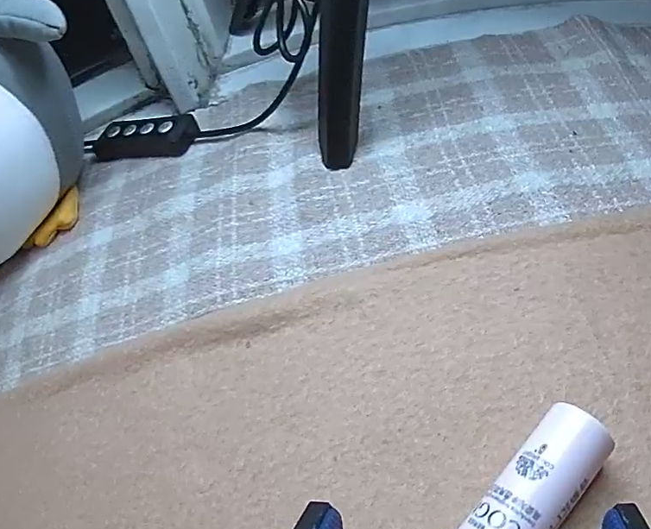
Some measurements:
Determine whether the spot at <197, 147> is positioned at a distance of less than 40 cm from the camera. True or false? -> true
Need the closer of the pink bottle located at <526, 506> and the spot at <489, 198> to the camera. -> pink bottle located at <526, 506>
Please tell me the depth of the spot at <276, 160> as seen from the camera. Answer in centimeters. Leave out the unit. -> 24.0
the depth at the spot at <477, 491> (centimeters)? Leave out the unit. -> 13.0
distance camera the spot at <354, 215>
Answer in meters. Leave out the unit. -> 0.207
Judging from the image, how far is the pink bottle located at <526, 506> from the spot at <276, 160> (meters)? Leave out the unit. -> 0.181
